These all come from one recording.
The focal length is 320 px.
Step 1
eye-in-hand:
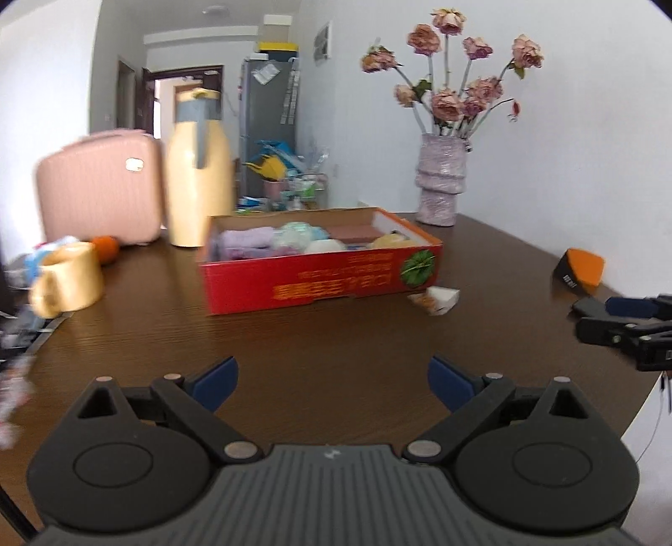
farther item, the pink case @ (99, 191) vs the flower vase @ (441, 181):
flower vase
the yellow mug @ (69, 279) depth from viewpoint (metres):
0.325
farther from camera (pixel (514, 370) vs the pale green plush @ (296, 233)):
pale green plush @ (296, 233)
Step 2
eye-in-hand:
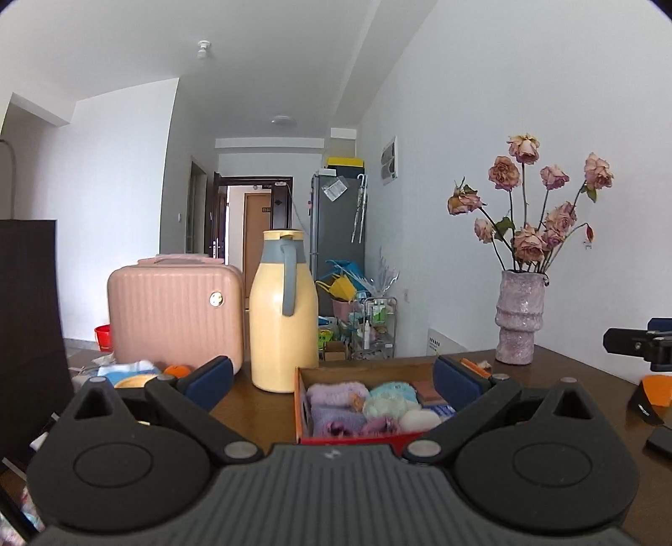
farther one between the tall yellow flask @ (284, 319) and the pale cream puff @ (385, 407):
tall yellow flask
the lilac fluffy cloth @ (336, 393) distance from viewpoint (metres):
0.494
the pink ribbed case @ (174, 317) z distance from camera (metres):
0.565
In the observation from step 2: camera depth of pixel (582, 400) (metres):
0.066
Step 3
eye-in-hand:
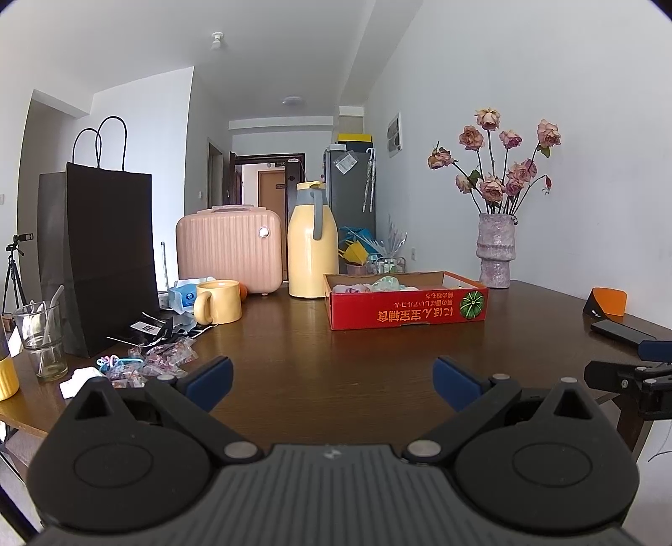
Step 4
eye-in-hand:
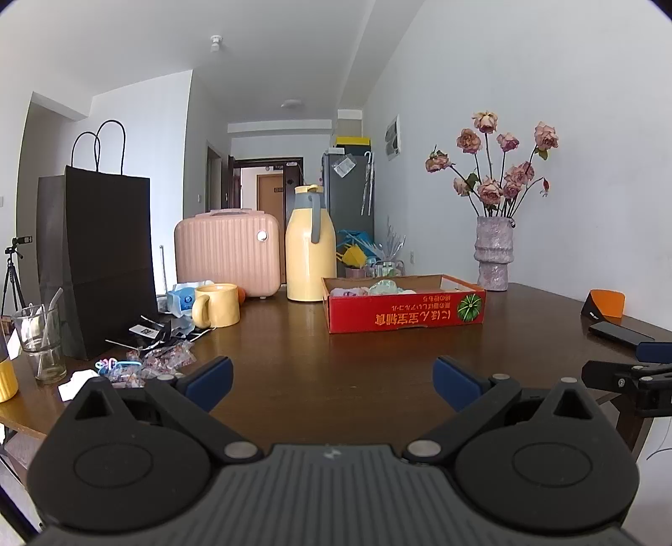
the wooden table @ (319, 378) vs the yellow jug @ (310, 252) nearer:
wooden table
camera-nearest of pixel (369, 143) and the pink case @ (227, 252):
pink case @ (227, 252)
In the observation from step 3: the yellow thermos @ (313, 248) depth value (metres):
0.807
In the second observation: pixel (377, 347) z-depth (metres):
2.311
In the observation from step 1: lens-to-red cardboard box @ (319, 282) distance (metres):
0.391
